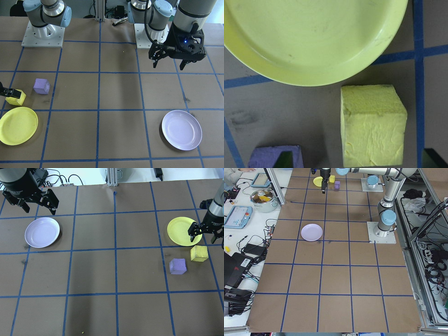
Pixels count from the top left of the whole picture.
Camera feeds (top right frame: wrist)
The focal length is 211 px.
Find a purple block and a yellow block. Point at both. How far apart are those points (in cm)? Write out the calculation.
Purple block: at (263, 160), depth ~ 24.5 cm
Yellow block: at (373, 126), depth ~ 19.0 cm
Gap across the image ~ 13.0 cm
Depth gap = 24.5 - 19.0 = 5.5 cm
Distance = sqrt(gap across the image**2 + depth gap**2) = sqrt(13.0**2 + 5.5**2) = 14.1 cm
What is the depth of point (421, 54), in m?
0.229
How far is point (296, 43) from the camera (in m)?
0.216
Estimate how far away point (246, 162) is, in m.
0.276
